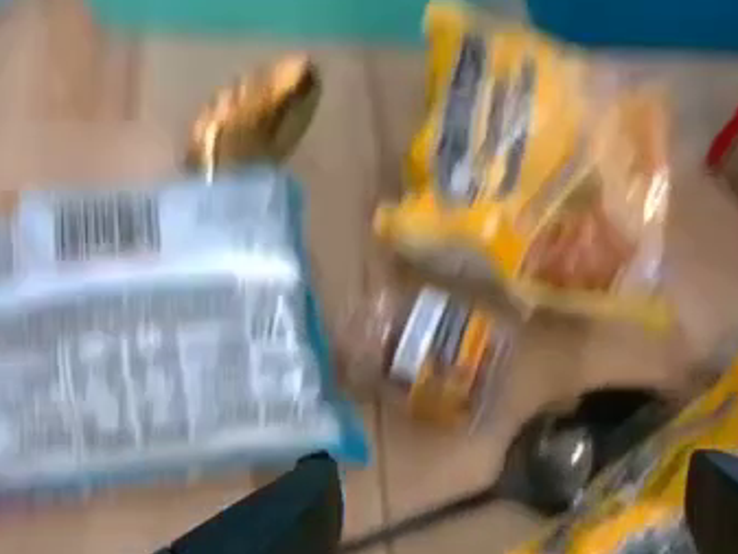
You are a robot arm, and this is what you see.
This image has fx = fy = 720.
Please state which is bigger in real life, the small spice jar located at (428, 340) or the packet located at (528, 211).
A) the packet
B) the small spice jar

A) the packet

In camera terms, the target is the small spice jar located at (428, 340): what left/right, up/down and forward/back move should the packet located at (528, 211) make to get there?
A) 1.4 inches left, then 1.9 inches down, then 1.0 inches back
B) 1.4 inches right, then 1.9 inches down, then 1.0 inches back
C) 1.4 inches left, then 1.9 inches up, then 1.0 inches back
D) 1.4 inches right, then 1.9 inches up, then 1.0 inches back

A) 1.4 inches left, then 1.9 inches down, then 1.0 inches back

